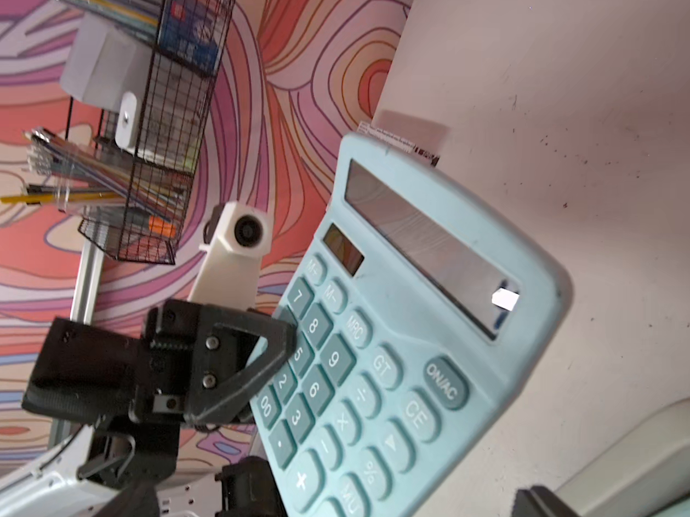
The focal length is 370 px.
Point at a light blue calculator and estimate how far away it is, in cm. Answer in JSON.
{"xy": [427, 300], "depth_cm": 13.2}
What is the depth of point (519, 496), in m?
0.09
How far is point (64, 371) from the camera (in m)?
0.24
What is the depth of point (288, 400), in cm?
18.4
